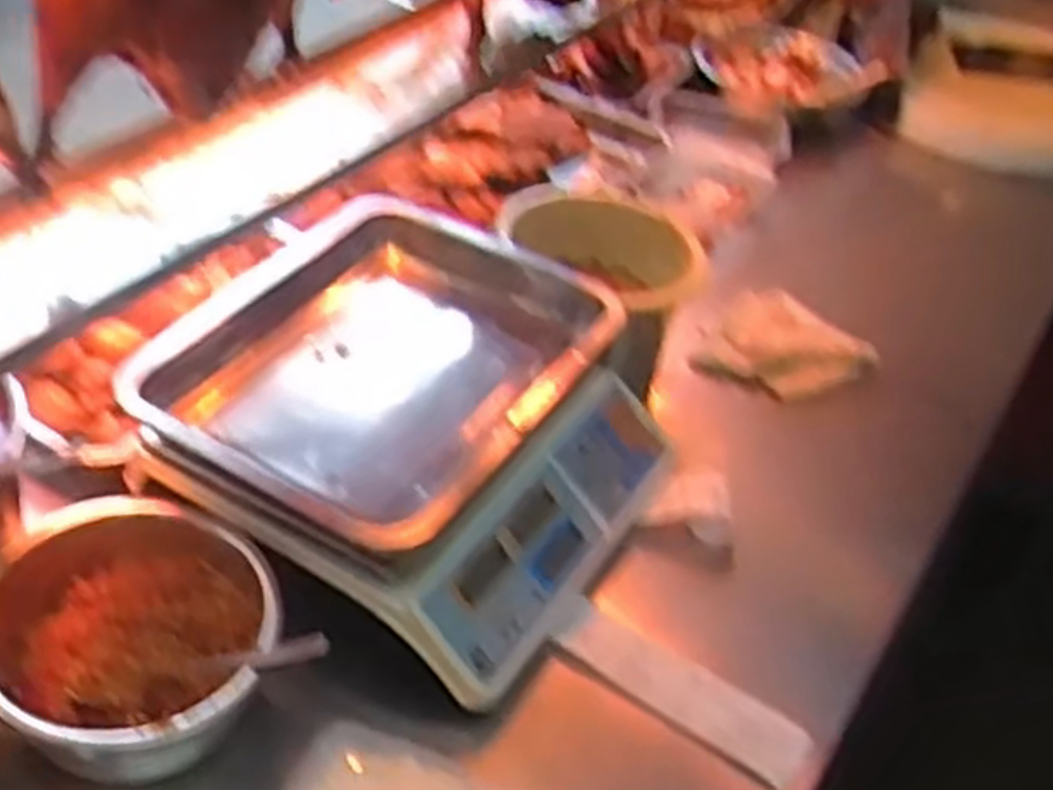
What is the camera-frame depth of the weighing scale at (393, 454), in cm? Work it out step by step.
Edges: (176, 320), (572, 612)
True size parallel to the image plane ≈ 39.1 cm
Apparent size = √((572 − 176)² + (612 − 320)²) = 492 px
Focal length ≈ 1130 px
Distance from the camera = focal length × true size / apparent size = 1130 × 39.1 / 492 = 89.8 cm
